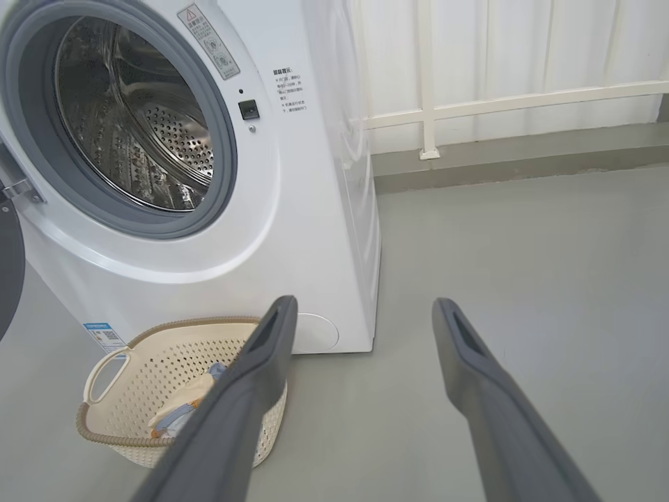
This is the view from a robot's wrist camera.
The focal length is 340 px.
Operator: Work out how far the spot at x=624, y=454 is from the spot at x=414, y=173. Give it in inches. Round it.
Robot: Around 36 inches.
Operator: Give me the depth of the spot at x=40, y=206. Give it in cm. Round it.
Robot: Roughly 54 centimetres from the viewpoint.
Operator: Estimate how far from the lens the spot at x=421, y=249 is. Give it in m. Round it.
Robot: 0.89 metres, roughly.
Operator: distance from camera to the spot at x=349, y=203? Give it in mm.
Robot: 492 millimetres from the camera.
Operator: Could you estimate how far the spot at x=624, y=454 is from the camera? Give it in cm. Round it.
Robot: The depth is 41 centimetres.
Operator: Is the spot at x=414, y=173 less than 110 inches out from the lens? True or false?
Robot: True.
